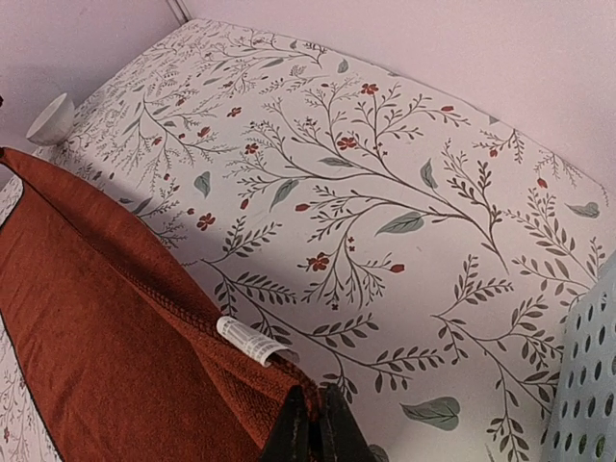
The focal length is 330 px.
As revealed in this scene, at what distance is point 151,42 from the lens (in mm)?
663

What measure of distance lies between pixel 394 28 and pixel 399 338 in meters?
0.26

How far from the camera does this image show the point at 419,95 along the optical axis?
0.880ft

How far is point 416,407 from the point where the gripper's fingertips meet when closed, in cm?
8.9

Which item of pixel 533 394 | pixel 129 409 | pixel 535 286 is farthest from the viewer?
pixel 129 409

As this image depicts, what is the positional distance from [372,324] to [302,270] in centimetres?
5.9

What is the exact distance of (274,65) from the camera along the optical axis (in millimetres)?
369

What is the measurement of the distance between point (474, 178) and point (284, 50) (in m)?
0.30

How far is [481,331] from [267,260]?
14.6cm

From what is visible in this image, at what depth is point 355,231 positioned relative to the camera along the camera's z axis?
21.6cm

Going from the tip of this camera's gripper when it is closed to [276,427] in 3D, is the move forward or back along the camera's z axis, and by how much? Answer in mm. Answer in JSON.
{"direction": "back", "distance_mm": 25}

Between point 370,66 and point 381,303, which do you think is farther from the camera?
point 370,66

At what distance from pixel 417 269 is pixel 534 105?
0.15 metres

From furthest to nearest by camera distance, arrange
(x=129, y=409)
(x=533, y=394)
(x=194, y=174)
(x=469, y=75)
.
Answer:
(x=194, y=174) > (x=469, y=75) > (x=129, y=409) > (x=533, y=394)

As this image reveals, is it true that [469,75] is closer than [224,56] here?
Yes

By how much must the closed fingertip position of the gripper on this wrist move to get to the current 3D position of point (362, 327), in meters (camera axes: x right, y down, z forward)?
(0.029, 0.005, 0.089)

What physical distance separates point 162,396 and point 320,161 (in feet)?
0.70

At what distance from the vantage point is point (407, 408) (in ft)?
0.49

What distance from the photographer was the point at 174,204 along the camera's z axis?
0.29 m

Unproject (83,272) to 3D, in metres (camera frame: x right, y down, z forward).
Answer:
(-0.228, 0.045, 0.275)

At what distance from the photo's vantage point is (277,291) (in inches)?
8.28

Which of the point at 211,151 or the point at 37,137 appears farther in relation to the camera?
the point at 37,137

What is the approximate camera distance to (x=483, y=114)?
237 mm

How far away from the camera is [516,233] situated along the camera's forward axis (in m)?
0.18

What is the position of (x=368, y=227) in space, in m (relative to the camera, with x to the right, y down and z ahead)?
(0.039, -0.001, 0.215)

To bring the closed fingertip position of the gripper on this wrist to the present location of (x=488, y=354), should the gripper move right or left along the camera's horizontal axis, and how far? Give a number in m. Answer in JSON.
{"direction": "right", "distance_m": 0.096}

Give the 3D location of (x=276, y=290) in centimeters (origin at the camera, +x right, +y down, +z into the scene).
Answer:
(-2.1, 4.0, 21.1)
